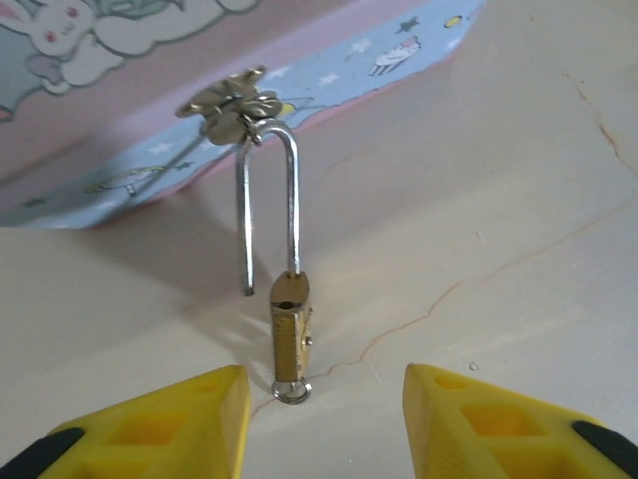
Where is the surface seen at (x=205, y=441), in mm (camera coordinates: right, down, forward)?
(-19, 33, 64)

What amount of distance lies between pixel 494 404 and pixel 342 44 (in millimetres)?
86

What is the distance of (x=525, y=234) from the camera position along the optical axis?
14.8 cm

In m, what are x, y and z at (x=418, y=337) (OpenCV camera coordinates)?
(0.038, 0.038, 0.151)

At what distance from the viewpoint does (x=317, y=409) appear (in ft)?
0.503

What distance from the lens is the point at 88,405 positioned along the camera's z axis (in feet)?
0.520

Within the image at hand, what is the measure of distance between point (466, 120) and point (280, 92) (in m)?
0.078

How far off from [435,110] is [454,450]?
0.402 ft

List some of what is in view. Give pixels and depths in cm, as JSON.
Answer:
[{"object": "table", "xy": [498, 200], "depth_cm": 14.8}, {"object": "key", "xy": [291, 391], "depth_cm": 15.3}, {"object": "pastel tin", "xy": [329, 60], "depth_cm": 10.1}, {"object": "padlock", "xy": [291, 332], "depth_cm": 12.7}]

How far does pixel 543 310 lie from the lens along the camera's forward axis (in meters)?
0.148

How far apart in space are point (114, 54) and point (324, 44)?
46mm

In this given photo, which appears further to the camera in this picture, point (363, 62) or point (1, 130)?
point (363, 62)

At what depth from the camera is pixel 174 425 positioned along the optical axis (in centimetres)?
7.2

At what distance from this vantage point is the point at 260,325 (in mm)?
154

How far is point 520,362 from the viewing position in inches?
5.84

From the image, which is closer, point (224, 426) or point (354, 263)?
point (224, 426)

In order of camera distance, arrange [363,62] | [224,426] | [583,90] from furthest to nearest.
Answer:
[583,90], [363,62], [224,426]

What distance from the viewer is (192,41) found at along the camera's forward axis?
0.079 metres
